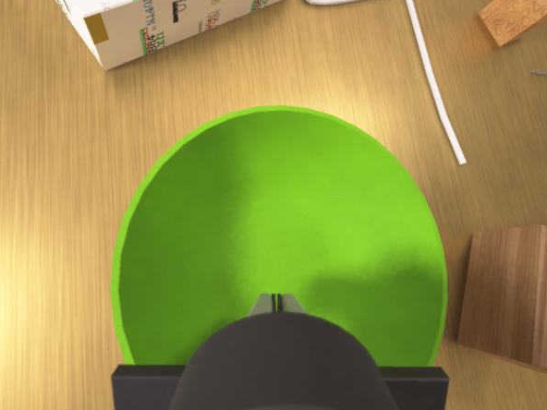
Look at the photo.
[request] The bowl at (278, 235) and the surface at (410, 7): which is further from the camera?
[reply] The surface at (410, 7).
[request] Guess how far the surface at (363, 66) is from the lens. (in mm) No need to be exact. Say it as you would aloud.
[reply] Two hundred forty-six millimetres.
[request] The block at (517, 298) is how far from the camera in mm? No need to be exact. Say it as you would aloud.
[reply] One hundred ninety millimetres.
